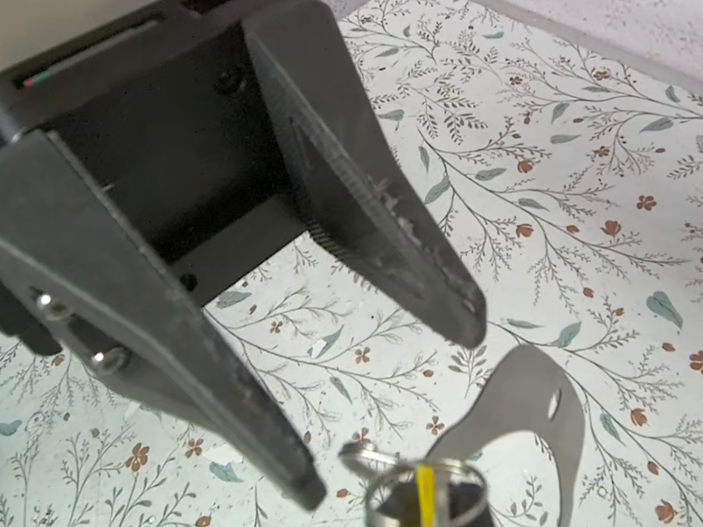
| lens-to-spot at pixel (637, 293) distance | 44 cm |
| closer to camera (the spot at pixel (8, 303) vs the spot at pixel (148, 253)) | The spot at pixel (148, 253) |
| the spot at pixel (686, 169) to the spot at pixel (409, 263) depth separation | 36 cm |
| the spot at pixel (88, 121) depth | 13 cm |
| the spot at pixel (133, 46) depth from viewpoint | 13 cm |
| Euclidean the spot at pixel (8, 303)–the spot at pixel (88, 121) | 4 cm |
